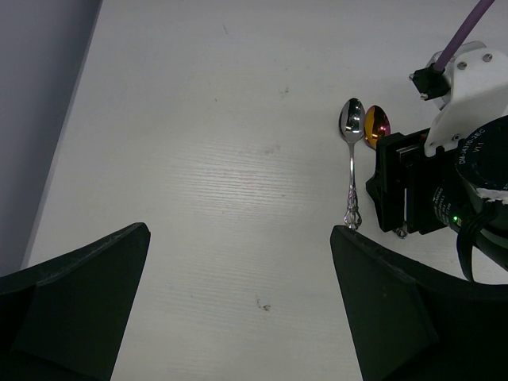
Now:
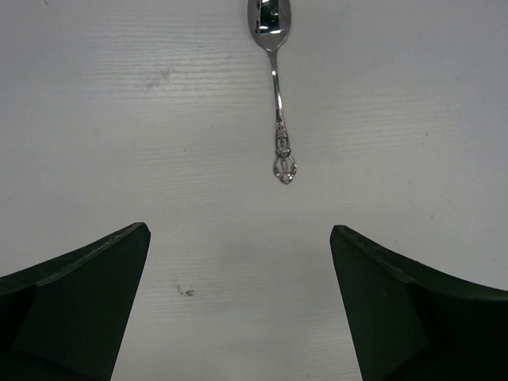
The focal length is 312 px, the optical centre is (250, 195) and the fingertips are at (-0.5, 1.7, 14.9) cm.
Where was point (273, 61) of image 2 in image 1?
[351, 149]
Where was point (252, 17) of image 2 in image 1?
[342, 121]
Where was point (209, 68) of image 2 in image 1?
[306, 147]
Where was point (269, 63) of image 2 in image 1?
[348, 150]
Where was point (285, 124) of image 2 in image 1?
[355, 188]
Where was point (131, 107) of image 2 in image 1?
[252, 163]
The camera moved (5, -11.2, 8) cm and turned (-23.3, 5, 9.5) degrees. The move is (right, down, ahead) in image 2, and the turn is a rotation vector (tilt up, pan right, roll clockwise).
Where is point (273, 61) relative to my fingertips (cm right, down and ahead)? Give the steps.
Same point in image 1: (351, 149)
Lens distortion: small
With the camera's turn undone = (351, 149) rotated by (23.3, -5, -9.5) degrees = (314, -11)
Parallax in y = -11 − 61 = -72 px
Pixels from centre = -11 − 195 = -206 px
Depth = (focal length × move down − pixels from centre × move ahead) / parallax = (312 × (-11.2) − (-206) × 8) / (-72) = (-3494.4 − (-1648)) / (-72) = -1846.4 / (-72) = 25.6 cm
Right of the camera = (x − centre x) × depth / focal length = (273 − 250) × 25.6 / 312 = 1.9 cm
Down from the camera = (y − centre y) × depth / focal length = (61 − 195) × 25.6 / 312 = -11.0 cm
Offset = (right, down, depth) − fingertips = (1.9, -11.0, 25.6) − (-0.5, 1.7, 14.9) = (2.4, -12.7, 10.7) cm
Between the fingers? no
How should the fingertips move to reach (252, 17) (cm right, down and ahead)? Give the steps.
Same point in image 1: (342, 121)
Lens distortion: small
With the camera's turn undone = (342, 121) rotated by (23.3, -5, -9.5) degrees = (302, -49)
Parallax in y = -49 − 17 = -66 px
Pixels from centre = -49 − 195 = -244 px
Depth = (focal length × move down − pixels from centre × move ahead) / parallax = (312 × (-11.2) − (-244) × 8) / (-66) = (-3494.4 − (-1952)) / (-66) = -1542.4 / (-66) = 23.4 cm
Right of the camera = (x − centre x) × depth / focal length = (252 − 250) × 23.4 / 312 = 0.1 cm
Down from the camera = (y − centre y) × depth / focal length = (17 − 195) × 23.4 / 312 = -13.3 cm
Offset = (right, down, depth) − fingertips = (0.1, -13.3, 23.4) − (-0.5, 1.7, 14.9) = (0.6, -15.0, 8.5) cm
Between the fingers? no
